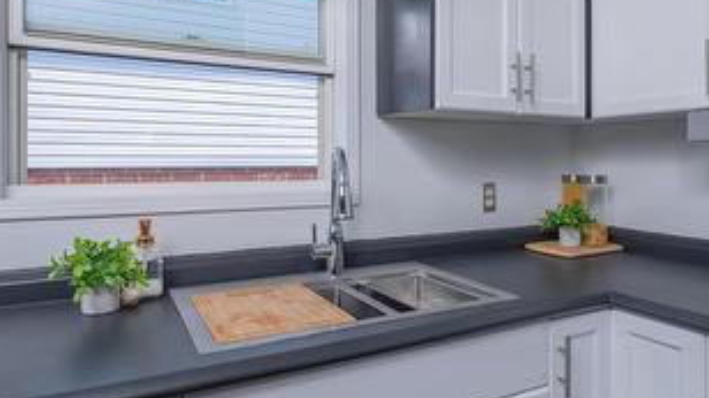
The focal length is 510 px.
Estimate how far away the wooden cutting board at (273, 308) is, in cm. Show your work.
Endpoints: (203, 325), (337, 305)
Physical size ~ 32.3 cm
Apparent size = sqrt((337 - 203)**2 + (325 - 305)**2) = 135 px
Depth = focal length * physical size / apparent size = 510 * 32.3 / 135 = 122.0 cm
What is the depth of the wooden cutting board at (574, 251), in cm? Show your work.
Endpoints: (525, 248), (621, 251)
Physical size ~ 37.6 cm
Apparent size = sqrt((621 - 525)**2 + (251 - 248)**2) = 96 px
Depth = focal length * physical size / apparent size = 510 * 37.6 / 96 = 199.8 cm
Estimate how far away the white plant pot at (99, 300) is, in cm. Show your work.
Endpoints: (78, 303), (121, 301)
Physical size ~ 9.9 cm
Apparent size = sqrt((121 - 78)**2 + (303 - 301)**2) = 43 px
Depth = focal length * physical size / apparent size = 510 * 9.9 / 43 = 117.4 cm
